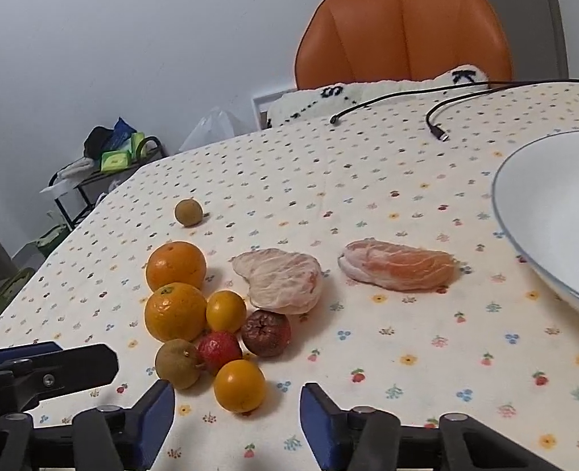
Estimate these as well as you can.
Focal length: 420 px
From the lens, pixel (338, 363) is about 207 millimeters away.
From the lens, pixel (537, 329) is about 184 millimeters away.
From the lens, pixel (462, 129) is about 406 millimeters away.
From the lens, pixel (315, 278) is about 234 millimeters away.
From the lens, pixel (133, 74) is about 1797 millimeters away.
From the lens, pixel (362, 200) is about 335 millimeters away.
